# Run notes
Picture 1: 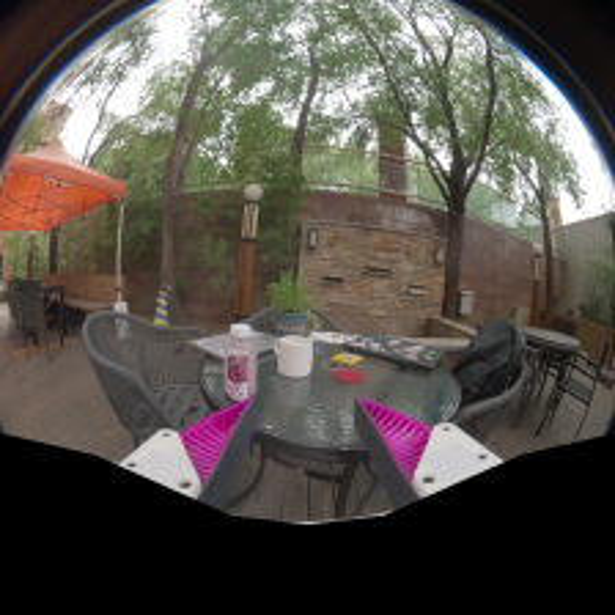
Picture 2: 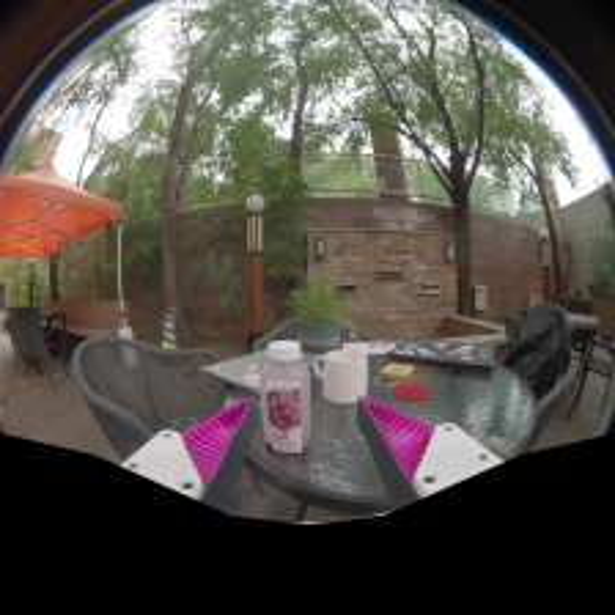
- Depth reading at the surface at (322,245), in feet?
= 11.3
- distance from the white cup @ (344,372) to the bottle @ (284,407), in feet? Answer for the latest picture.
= 0.7
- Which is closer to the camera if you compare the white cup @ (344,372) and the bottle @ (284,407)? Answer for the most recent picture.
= bottle
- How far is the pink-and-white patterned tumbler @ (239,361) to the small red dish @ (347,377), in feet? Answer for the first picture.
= 1.1
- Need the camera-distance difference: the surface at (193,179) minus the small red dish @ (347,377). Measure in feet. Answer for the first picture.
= 8.0
